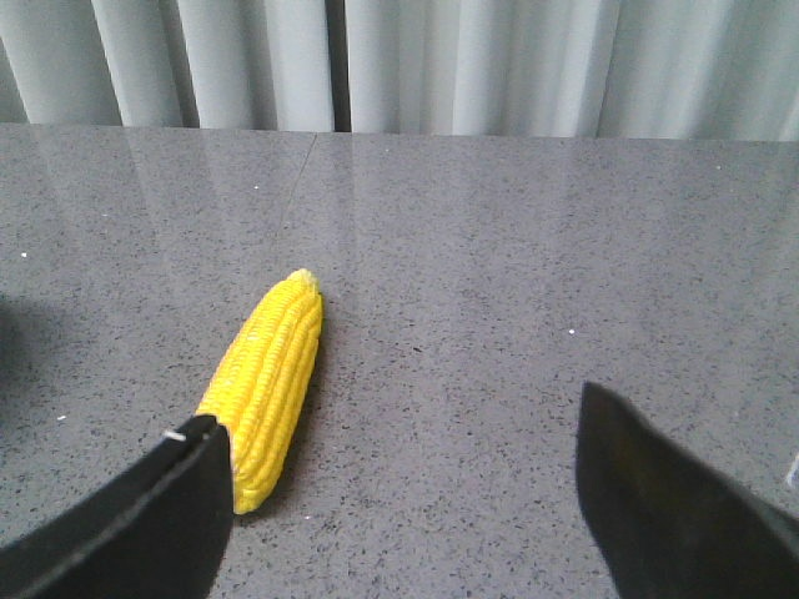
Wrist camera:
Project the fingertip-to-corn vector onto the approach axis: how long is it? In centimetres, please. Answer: Estimated 16.9 centimeters.
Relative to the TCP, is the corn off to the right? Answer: No
